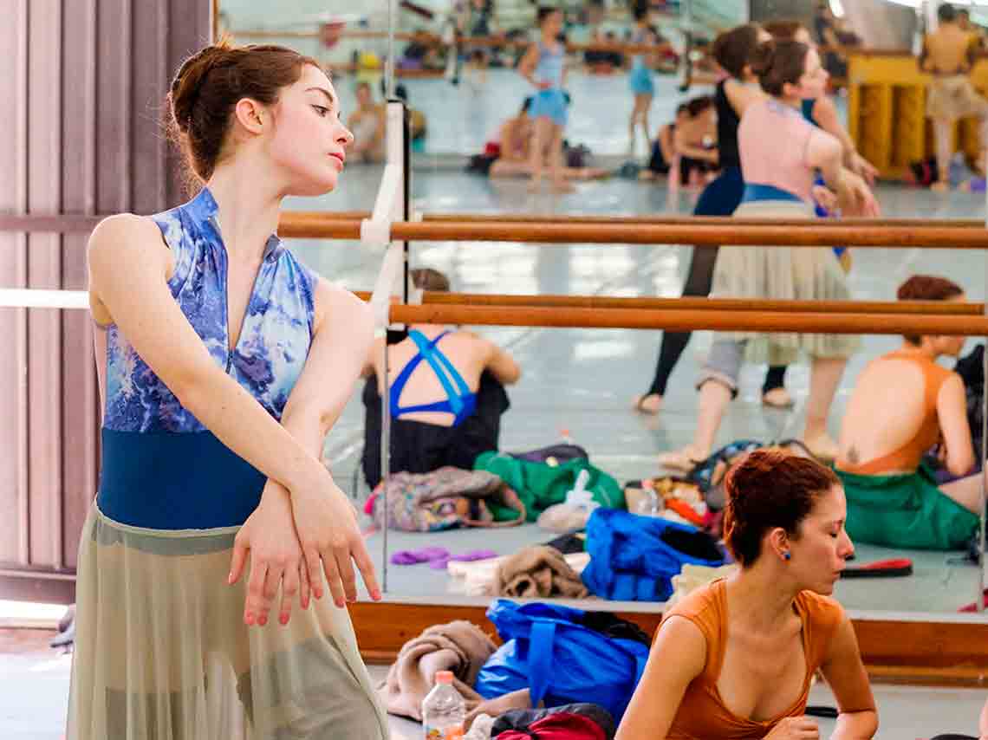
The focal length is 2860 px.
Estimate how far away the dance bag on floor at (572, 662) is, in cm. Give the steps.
Edges: (486, 613), (650, 645)
True size ≈ 35.9 cm
Size in the image = √((650 − 486)² + (645 − 613)²) = 167 px
Depth = focal length × true size ÷ size in the image = 2860 × 35.9 ÷ 167 = 614.8 cm
